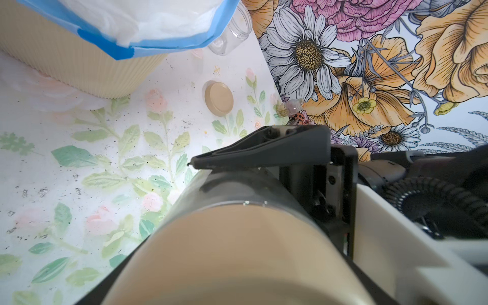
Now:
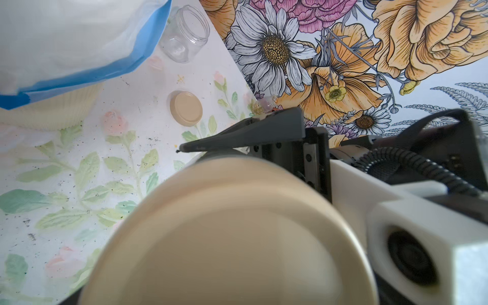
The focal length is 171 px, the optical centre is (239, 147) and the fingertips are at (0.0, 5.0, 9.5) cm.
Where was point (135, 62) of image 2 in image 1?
[207, 39]
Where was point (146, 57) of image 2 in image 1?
[215, 36]
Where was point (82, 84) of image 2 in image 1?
[169, 50]
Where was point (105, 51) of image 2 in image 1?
[195, 22]
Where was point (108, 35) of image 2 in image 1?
[207, 7]
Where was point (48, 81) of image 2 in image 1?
[149, 41]
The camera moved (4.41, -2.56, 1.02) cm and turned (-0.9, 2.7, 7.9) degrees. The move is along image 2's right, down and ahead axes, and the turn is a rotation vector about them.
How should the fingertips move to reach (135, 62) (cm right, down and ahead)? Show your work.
Same point in image 1: (207, 39)
Lens distortion: small
Without the rotation = (207, 39) rotated by (0.9, -2.7, -7.9) degrees = (183, 40)
Disparity in x = 183 - 135 = 48 px
Pixels from centre = 183 - 239 = -56 px
Depth = (focal length * move right - pixels from centre * move ahead) / disparity = (171 * 4.41 - (-56) * 1.02) / 48 = (754.11 - (-57.12)) / 48 = 811.23 / 48 = 16.9 cm
Right of the camera ≈ -10.2 cm
Down from the camera ≈ -7.9 cm
Offset = (right, down, depth) - fingertips = (-10.2, -7.9, 16.9) - (0.0, 5.0, 9.5) = (-10.2, -12.9, 7.4) cm
Between the fingers? no
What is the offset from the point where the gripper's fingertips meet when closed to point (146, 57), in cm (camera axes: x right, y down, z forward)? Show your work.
Same point in image 1: (215, 36)
Lens distortion: small
Without the rotation = (215, 36) rotated by (0.9, -2.7, -7.9) degrees = (191, 36)
Disparity in x = 191 - 146 = 45 px
Pixels from centre = 191 - 239 = -48 px
Depth = (focal length * move right - pixels from centre * move ahead) / disparity = (171 * 4.41 - (-48) * 1.02) / 45 = (754.11 - (-48.96)) / 45 = 803.07 / 45 = 17.8 cm
Right of the camera ≈ -9.6 cm
Down from the camera ≈ -8.8 cm
Offset = (right, down, depth) - fingertips = (-9.6, -8.8, 17.8) - (0.0, 5.0, 9.5) = (-9.6, -13.8, 8.3) cm
Between the fingers? no
